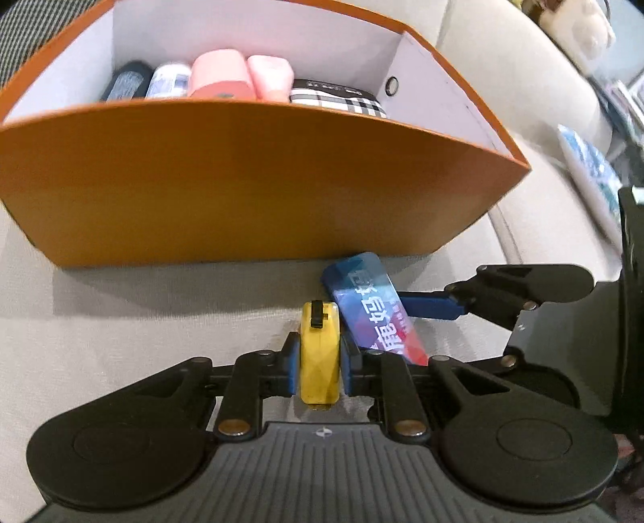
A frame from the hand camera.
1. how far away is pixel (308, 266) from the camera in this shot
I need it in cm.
approximately 20.1 cm
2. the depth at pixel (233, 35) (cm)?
approximately 20.8 cm
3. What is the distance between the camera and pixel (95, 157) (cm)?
approximately 8.6 cm
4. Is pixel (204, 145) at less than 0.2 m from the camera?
yes
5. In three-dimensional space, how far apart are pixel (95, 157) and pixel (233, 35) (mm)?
approximately 217 mm
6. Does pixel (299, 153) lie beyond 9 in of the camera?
no
